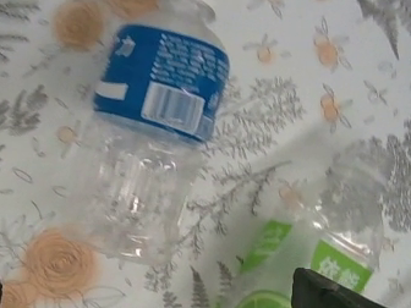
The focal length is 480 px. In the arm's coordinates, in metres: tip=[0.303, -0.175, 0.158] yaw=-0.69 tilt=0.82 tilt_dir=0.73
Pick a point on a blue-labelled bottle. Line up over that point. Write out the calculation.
Blue-labelled bottle: pixel (157, 105)
Going straight down, the gripper lands at: (109, 233)
Gap right in the picture ≈ 0.018 m
Gap up in the picture ≈ 0.067 m
Picture right, in the arm's axes = (cos(yaw), sin(yaw)) = (cos(-0.69), sin(-0.69)) = (0.771, -0.637)
Picture up, in the arm's axes = (-sin(yaw), cos(yaw)) = (0.637, 0.771)
Move = gap right * picture right + gap up * picture up = 0.018 * (0.771, -0.637) + 0.067 * (0.637, 0.771) = (0.057, 0.040) m
New position = tip + move = (0.303, -0.175) + (0.057, 0.040) = (0.360, -0.135) m
Length of the move = sqrt(0.057^2 + 0.040^2) = 0.070 m
Lined up already (within 0.02 m)? 0.070 >= 0.02, so no
